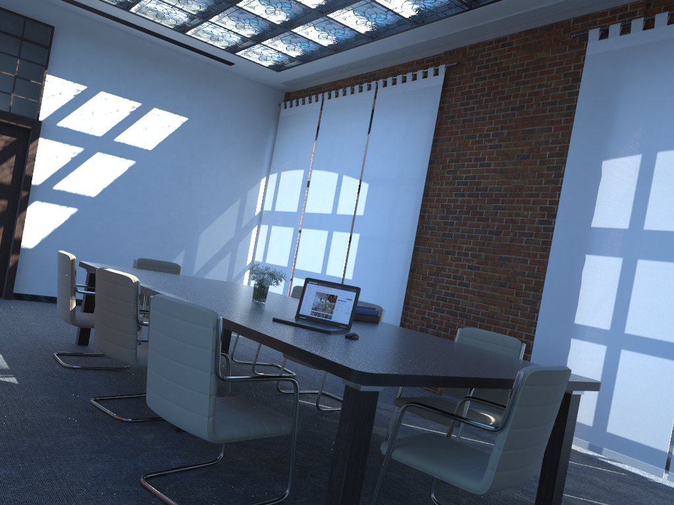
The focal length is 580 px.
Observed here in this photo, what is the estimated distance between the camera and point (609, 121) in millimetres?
5182

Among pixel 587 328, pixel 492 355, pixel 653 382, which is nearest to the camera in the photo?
pixel 492 355

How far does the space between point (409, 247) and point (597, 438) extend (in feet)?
9.87

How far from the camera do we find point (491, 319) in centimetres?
600

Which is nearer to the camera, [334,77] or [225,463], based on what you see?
[225,463]

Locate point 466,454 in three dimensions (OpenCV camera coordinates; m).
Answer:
(0.62, 0.86, 2.81)

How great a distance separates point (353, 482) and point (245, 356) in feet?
14.7

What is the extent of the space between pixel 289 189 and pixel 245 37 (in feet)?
7.97

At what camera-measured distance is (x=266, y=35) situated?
7.62 m

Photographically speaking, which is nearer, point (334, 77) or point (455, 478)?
point (455, 478)

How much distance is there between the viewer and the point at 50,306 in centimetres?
791

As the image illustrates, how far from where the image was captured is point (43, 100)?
7.86 meters

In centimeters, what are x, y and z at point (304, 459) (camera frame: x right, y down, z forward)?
(-20, 112, 354)

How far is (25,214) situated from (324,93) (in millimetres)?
4563

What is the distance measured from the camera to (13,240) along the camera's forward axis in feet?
25.5

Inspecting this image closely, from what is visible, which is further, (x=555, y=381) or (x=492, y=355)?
(x=492, y=355)

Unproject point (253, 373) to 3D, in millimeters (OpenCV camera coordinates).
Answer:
(-835, 978, 5848)

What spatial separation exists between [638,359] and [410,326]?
8.84 feet

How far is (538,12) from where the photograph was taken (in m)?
5.69

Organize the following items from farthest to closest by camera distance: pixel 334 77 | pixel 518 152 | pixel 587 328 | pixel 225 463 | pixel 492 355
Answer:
pixel 334 77
pixel 518 152
pixel 587 328
pixel 492 355
pixel 225 463

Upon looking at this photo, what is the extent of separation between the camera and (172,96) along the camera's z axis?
888 cm

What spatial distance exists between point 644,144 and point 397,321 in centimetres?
324

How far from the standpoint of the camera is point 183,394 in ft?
8.33
